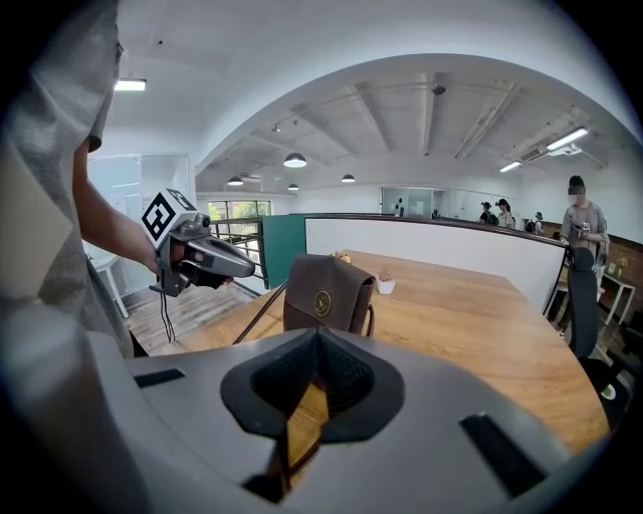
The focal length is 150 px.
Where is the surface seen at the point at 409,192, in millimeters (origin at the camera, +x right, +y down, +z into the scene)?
(3501, -2510, 5397)

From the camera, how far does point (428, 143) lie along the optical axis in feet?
12.037

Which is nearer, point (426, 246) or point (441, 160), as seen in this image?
point (426, 246)

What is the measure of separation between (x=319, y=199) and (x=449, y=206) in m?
5.283

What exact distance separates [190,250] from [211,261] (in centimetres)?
4.0

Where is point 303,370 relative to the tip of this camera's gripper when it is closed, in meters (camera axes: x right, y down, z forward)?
(-0.006, 0.028, -0.017)

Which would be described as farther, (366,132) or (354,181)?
(354,181)

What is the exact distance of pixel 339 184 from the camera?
19.168ft

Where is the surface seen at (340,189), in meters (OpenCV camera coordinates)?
(0.706, -2.664, 5.899)

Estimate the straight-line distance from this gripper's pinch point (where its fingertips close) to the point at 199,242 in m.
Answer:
0.215

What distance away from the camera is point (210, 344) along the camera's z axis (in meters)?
0.261

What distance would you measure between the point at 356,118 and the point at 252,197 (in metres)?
4.435

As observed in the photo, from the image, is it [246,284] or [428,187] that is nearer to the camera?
[246,284]

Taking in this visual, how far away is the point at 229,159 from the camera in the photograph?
4097 mm

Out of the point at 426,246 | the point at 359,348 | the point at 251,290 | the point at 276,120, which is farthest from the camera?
the point at 276,120

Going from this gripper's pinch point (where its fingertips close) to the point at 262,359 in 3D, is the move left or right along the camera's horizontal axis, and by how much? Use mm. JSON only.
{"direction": "left", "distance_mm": 24}

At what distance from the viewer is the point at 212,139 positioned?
1841 mm

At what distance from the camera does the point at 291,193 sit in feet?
20.467

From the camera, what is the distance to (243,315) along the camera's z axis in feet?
1.220

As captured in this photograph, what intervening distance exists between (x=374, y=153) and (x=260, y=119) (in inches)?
203.94

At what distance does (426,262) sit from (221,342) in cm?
99.5

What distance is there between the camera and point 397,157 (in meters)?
4.827

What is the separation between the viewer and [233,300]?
5.846 feet

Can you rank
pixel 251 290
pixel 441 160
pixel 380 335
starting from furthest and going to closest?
pixel 441 160, pixel 251 290, pixel 380 335

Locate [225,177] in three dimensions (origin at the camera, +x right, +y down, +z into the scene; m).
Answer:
(-3.477, -2.757, 4.530)

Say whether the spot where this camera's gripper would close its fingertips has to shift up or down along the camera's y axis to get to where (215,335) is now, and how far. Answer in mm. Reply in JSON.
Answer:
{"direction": "down", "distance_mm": 140}

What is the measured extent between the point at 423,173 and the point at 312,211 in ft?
15.476
